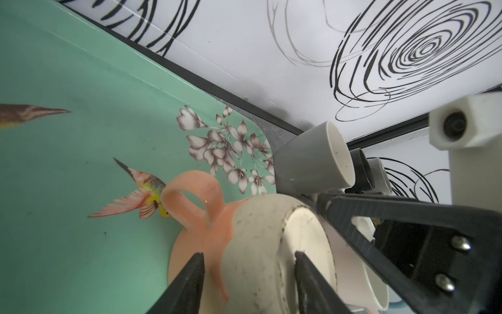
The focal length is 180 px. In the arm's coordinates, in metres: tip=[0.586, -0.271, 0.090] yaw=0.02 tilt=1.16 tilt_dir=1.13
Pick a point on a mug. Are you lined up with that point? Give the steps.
Mug: at (312, 162)
Where the gripper would land if it went straight down: (249, 258)
Gap right in the picture ~ 0.105 m
Gap up in the picture ~ 0.093 m
Picture right, in the arm's axes = (cos(yaw), sin(yaw)) = (cos(0.02), sin(0.02)) = (1.000, 0.020)
Picture up, in the arm's axes = (-sin(yaw), cos(yaw)) = (-0.020, 1.000)
Move = gap right * picture right + gap up * picture up = 0.105 * (1.000, 0.020) + 0.093 * (-0.020, 1.000) = (0.103, 0.095) m
Goal = tip + move = (0.586, -0.271) + (0.103, 0.095) = (0.689, -0.176) m
Length of the move = sqrt(0.103**2 + 0.095**2) = 0.140 m
Lined up (within 0.02 m)? 0.140 >= 0.02, so no
